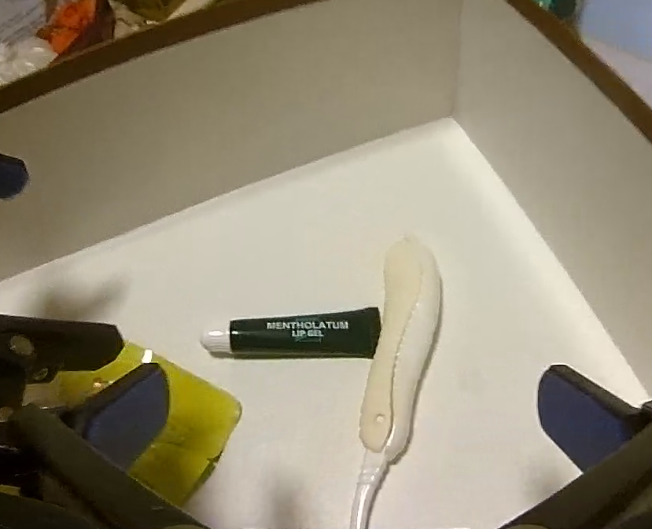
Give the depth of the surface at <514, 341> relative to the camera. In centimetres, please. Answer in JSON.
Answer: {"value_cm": 27.1}
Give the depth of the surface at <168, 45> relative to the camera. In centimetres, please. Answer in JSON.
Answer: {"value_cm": 24.9}
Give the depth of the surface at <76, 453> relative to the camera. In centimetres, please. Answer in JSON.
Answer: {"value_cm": 7.5}
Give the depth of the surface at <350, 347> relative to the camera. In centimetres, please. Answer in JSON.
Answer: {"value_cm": 27.4}
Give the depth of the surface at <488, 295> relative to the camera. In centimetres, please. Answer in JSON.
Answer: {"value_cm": 28.6}
